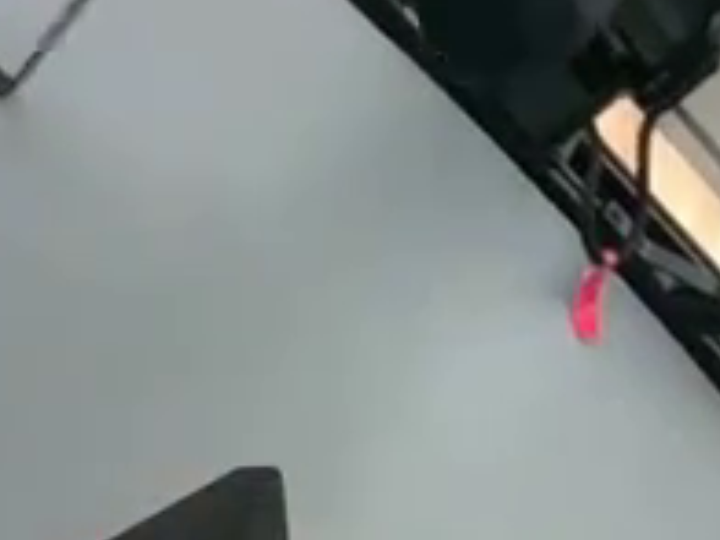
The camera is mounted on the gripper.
Operator: closest to cam between the point at (332, 20) and the point at (123, 372)? Format: JSON
Robot: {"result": "point at (123, 372)"}
Operator: What is the direct line distance between the point at (332, 20) and the point at (703, 214)? Answer in centimeters. Format: JSON
Robot: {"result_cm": 29.7}
Operator: Depth estimate for the point at (494, 376), please. Answer in centimeters. Format: JSON
Robot: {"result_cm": 53.6}
Operator: Between the point at (475, 505) and the point at (494, 376), what's the distance? Answer in centimeters. Format: JSON
Robot: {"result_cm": 7.0}
Operator: What distance is the point at (703, 214) from the camera at? Answer in centimeters. Format: JSON
Robot: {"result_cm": 75.5}
Operator: the point at (475, 505) further from lens than the point at (486, 218)
Format: JSON
Robot: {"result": false}
Operator: Please report the distance between the lens and the point at (508, 130). Answer in centimeters. Format: JSON
Robot: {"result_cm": 63.0}
